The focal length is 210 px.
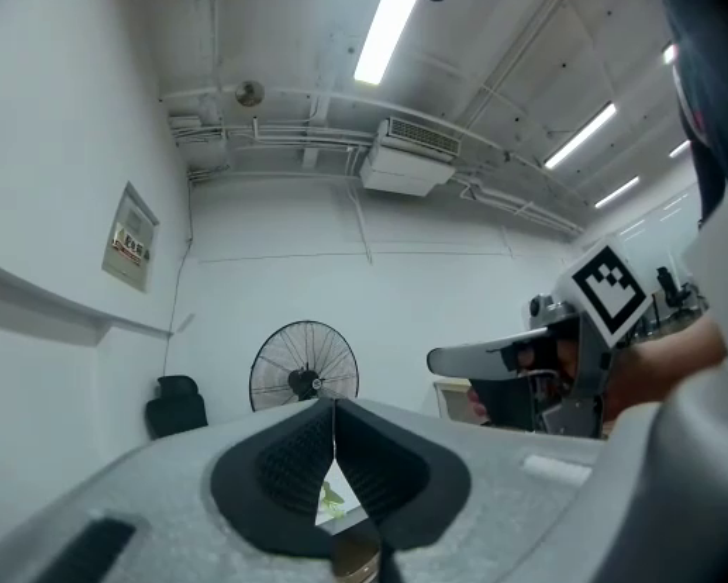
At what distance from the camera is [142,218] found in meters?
0.89

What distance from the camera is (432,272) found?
2466 millimetres

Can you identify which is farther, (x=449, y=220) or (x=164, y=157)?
(x=449, y=220)

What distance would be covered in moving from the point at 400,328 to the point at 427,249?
106.3cm

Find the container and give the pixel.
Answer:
(356, 569)

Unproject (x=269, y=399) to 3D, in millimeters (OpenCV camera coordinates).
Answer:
(-515, 610, 1036)

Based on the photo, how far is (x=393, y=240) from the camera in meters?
2.39

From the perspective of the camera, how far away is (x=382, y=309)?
81.44 inches

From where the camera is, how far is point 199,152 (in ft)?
4.55

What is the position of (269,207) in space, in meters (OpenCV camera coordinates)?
(-0.934, -0.862, 1.939)

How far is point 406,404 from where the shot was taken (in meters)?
1.87

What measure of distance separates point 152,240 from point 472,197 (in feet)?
11.42

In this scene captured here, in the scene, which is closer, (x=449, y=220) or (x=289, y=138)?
(x=289, y=138)

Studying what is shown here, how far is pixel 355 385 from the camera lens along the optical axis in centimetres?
145.4

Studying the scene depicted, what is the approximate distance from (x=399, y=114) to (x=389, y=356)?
2529 millimetres

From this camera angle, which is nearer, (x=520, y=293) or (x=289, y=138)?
(x=289, y=138)

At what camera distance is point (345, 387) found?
1.40 m

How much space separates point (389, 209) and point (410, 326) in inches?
55.43
